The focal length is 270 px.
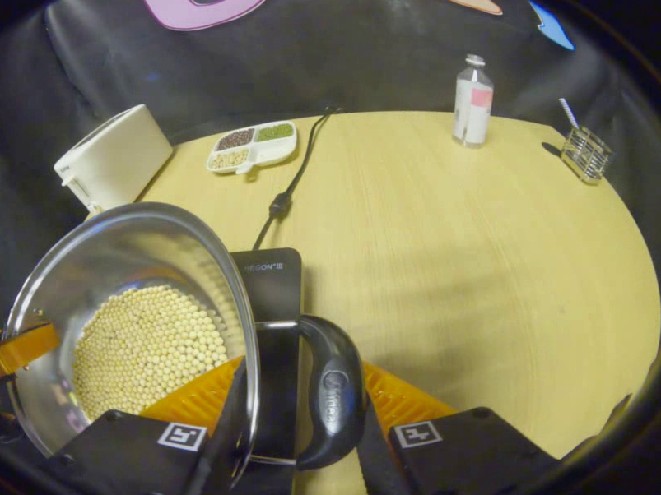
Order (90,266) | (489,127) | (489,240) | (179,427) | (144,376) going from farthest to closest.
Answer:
(489,127) → (489,240) → (90,266) → (144,376) → (179,427)

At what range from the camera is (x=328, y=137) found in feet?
1.38

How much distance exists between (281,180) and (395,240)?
0.18 metres

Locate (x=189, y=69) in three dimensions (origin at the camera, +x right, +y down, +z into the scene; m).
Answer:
(-0.273, -0.433, 0.364)

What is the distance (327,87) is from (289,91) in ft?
0.26

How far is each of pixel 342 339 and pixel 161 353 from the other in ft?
0.49

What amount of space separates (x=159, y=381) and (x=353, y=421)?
15.7 centimetres

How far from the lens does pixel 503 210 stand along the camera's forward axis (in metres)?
0.29

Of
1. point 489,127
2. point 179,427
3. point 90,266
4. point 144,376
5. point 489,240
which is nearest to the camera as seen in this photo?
point 179,427

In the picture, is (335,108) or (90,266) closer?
(90,266)

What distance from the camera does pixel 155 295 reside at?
0.630ft

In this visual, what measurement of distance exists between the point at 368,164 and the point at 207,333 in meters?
0.32

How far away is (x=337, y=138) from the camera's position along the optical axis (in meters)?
0.42

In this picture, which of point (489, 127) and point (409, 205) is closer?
point (409, 205)

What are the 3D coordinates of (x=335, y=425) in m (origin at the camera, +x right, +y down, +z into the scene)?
(0.005, 0.078, 0.080)

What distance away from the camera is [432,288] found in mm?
234

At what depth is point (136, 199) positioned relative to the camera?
1.234ft

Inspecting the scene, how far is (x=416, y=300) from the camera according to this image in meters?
0.23

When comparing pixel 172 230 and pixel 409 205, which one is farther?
pixel 409 205

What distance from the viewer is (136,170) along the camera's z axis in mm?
353

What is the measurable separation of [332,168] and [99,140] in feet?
1.25

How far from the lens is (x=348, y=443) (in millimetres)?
74

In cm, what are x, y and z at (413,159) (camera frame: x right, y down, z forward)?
(12.8, -14.8, 36.1)
